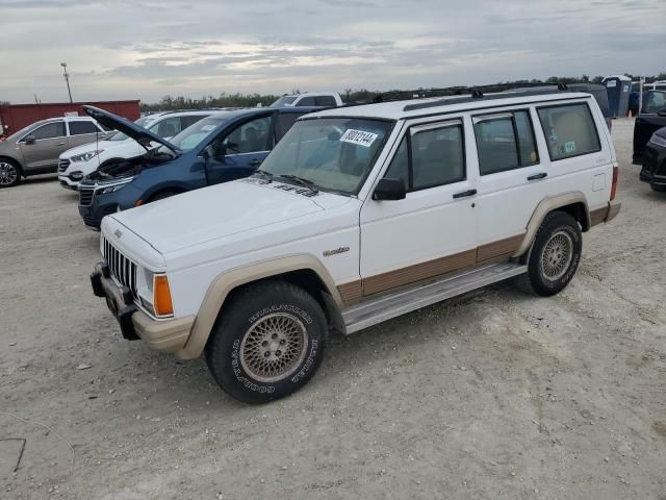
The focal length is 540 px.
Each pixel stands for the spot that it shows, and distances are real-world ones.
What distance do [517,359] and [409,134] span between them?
6.27ft

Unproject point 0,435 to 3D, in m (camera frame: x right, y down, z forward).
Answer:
(-2.16, 1.21, 3.50)

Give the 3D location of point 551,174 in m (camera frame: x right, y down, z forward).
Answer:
(1.98, -0.68, 4.88)

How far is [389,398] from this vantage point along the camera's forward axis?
3.72 m

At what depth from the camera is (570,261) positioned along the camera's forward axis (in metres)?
5.30

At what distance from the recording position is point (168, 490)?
116 inches

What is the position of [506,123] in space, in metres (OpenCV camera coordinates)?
(1.49, -1.09, 4.63)

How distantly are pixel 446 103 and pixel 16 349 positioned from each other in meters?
4.25

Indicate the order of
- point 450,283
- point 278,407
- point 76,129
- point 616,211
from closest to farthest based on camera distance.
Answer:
point 278,407 → point 450,283 → point 616,211 → point 76,129

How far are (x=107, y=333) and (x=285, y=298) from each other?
2254mm

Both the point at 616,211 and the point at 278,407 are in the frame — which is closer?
the point at 278,407

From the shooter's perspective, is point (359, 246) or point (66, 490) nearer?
point (66, 490)

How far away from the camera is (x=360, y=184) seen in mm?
3848

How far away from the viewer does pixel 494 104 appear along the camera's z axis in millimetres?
4566

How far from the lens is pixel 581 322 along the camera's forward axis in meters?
4.73

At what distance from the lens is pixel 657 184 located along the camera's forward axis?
9125mm

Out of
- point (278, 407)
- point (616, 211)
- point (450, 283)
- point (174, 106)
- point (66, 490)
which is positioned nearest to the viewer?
point (66, 490)

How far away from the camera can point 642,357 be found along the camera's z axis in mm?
4098

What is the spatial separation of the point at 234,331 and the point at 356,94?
12519 millimetres

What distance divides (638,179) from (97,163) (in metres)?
10.9

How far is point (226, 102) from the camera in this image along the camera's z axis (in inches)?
1805

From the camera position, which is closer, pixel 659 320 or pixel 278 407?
pixel 278 407

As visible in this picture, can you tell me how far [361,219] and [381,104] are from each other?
4.73ft
